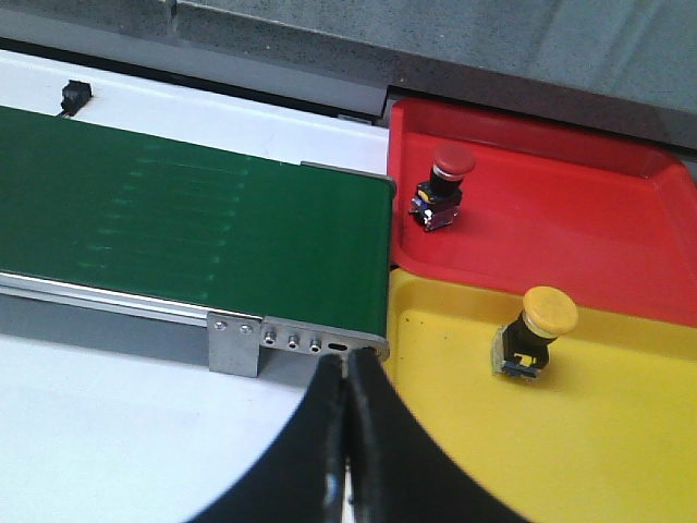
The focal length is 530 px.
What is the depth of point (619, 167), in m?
0.602
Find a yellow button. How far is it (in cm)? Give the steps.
Position in the image: (550, 309)
Edges: (525, 312), (577, 312)
Apparent span = 577 - 525 = 52 px
Physical span ≈ 3.6 cm
Distance = focal length · physical span / apparent span = 530 · 3.6 / 52 = 36.7 cm
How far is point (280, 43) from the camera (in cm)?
53.4
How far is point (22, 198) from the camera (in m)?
0.358
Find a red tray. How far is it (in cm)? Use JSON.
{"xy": [584, 213], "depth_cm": 55.2}
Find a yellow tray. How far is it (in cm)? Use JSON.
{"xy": [591, 441], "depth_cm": 38.2}
